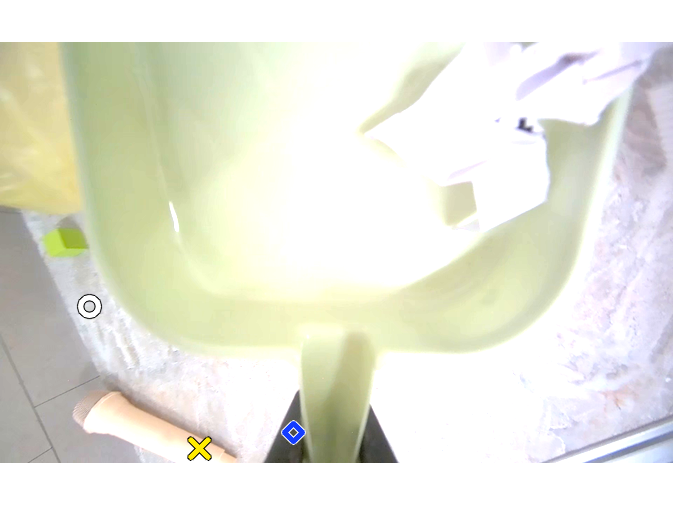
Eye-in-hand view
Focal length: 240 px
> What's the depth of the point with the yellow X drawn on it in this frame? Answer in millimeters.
315 millimeters.
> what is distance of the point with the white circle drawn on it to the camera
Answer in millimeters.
360 millimeters.
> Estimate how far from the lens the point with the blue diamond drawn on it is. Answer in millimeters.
68 millimeters.
